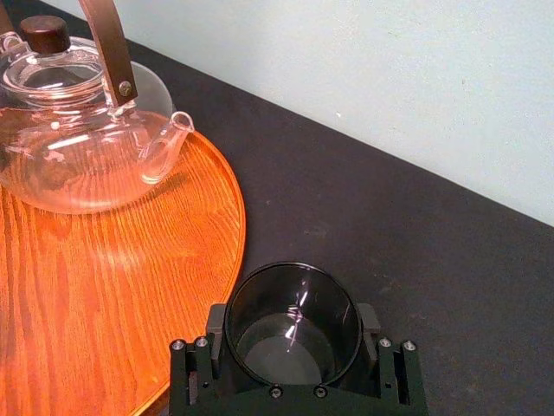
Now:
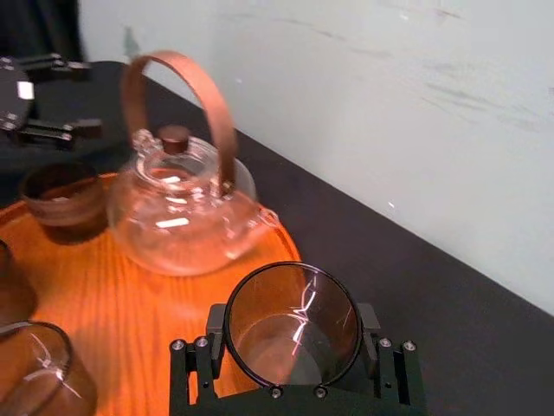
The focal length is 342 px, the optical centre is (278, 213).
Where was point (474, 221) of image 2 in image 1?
[427, 117]
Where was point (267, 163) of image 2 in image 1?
[195, 85]
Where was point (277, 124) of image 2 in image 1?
[200, 37]
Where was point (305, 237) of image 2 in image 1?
[244, 159]
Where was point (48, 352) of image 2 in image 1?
out of view
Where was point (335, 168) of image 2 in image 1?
[272, 81]
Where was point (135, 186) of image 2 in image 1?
[8, 105]
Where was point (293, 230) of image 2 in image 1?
[229, 152]
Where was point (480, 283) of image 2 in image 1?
[437, 186]
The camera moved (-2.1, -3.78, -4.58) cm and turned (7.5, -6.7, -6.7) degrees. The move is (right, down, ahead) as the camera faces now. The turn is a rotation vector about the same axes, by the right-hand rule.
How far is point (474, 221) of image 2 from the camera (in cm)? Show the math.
Same point in image 1: (427, 117)
Lens distortion: small
With the camera's turn undone = (427, 117) rotated by (-7.5, 6.7, 6.7) degrees = (481, 180)
Disparity in y = 180 - 221 = -41 px
Pixels from centre = 180 - 213 = -33 px
Depth = (focal length * move down - pixels from centre * move ahead) / disparity = (342 * (-3.78) - (-33) * (-4.58)) / (-41) = (-1292.76 - 151.14) / (-41) = -1443.9 / (-41) = 35.2 cm
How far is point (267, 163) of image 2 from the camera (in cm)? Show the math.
Same point in image 1: (195, 85)
Lens distortion: small
With the camera's turn undone = (195, 85) rotated by (-7.5, 6.7, 6.7) degrees = (251, 130)
Disparity in y = 130 - 163 = -33 px
Pixels from centre = 130 - 213 = -83 px
Depth = (focal length * move down - pixels from centre * move ahead) / disparity = (342 * (-3.78) - (-83) * (-4.58)) / (-33) = (-1292.76 - 380.14) / (-33) = -1672.9 / (-33) = 50.7 cm
